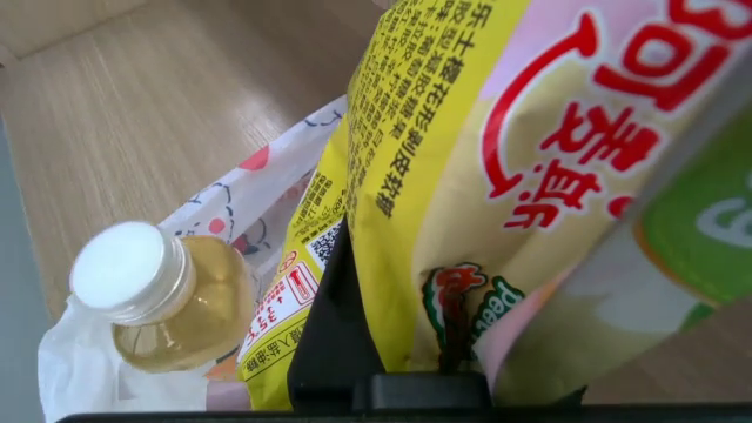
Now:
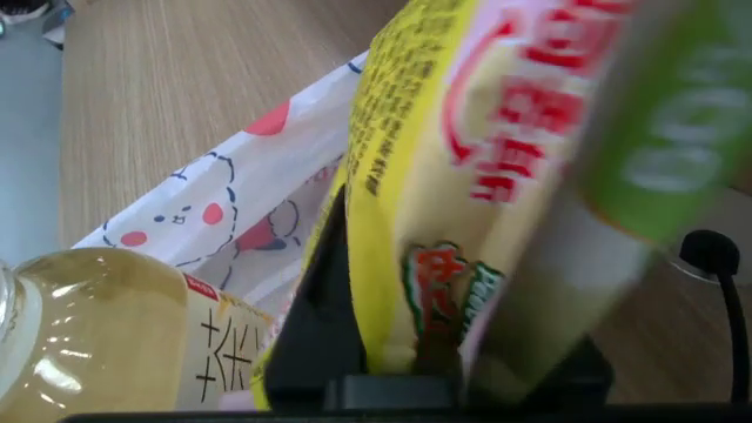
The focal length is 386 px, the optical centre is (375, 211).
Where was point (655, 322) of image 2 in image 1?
hidden
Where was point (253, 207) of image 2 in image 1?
[242, 220]
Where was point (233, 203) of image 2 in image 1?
[231, 217]
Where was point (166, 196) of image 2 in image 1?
[183, 216]
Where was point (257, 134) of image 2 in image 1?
[249, 169]
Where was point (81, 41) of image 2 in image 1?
[20, 97]
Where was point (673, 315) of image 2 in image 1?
hidden
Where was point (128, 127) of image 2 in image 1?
[94, 171]
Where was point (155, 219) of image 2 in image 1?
[176, 233]
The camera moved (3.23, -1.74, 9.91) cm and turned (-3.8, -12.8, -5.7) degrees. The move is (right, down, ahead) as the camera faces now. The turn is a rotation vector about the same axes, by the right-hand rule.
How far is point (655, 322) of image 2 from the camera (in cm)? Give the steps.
In image 1: hidden, so can't triangulate
Depth by eye: about 18.4 cm
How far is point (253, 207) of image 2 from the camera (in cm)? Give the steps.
In image 1: (242, 220)
Lens distortion: small
Without the rotation = (242, 220) rotated by (3.8, 12.8, 5.7) degrees = (334, 186)
Disparity in x = 334 - 253 = 81 px
Pixels from centre = 334 - 375 = -41 px
Depth = (focal length * move right - pixels from centre * move ahead) / disparity = (386 * 3.23 - (-41) * 9.91) / 81 = (1246.78 - (-406.31)) / 81 = 1653.09 / 81 = 20.4 cm
